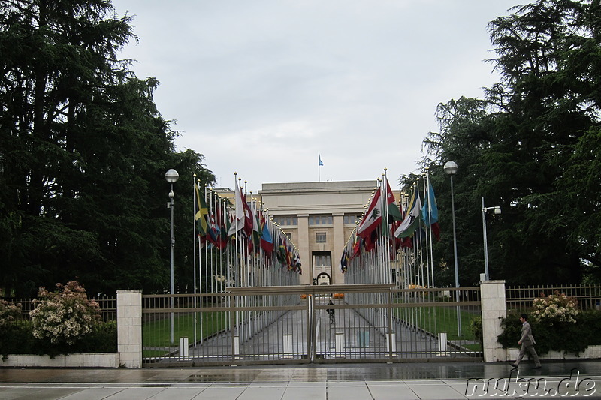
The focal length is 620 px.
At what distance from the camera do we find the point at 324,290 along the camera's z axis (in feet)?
63.9

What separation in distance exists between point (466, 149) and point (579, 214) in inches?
784

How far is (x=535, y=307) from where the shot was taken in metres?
19.0

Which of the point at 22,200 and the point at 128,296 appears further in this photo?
the point at 22,200

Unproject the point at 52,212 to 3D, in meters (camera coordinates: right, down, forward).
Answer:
(-14.44, 0.75, 35.97)

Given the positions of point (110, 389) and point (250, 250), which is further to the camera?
point (250, 250)

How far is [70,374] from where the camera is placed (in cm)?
1780

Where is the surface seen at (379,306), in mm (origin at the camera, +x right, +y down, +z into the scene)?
(2479, 3368, 19469)

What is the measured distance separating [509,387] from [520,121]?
31.5 meters

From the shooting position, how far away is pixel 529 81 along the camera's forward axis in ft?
125

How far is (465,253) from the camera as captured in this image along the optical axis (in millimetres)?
50188

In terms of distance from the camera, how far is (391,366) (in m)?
18.4

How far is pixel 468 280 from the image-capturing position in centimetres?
5144

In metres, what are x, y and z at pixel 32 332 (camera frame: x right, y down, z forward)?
(-8.42, 4.15, 19.38)

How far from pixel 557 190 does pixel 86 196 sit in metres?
28.0

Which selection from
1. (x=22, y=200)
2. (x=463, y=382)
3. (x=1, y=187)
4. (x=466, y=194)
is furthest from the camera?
(x=466, y=194)

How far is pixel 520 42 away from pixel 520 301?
91.4ft

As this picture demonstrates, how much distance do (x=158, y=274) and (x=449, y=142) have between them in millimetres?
27778

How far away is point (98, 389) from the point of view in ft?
50.3

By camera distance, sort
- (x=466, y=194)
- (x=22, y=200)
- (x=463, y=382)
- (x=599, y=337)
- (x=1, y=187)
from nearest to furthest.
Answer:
1. (x=463, y=382)
2. (x=599, y=337)
3. (x=1, y=187)
4. (x=22, y=200)
5. (x=466, y=194)

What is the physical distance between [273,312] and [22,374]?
20.0m

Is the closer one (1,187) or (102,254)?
(1,187)

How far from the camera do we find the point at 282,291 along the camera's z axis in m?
20.1
